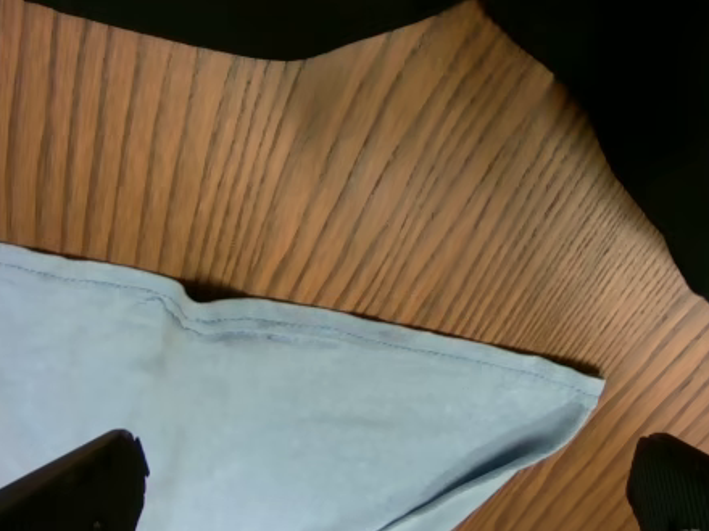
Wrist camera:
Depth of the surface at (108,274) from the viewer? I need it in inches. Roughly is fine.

9

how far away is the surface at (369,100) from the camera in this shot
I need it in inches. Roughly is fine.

7

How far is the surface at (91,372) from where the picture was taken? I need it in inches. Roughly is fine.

10

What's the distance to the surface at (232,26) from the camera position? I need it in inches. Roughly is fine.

7

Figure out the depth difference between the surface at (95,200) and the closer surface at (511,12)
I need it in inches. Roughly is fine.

2

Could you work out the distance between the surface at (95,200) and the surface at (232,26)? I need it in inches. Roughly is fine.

3

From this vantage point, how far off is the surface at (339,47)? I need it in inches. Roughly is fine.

7

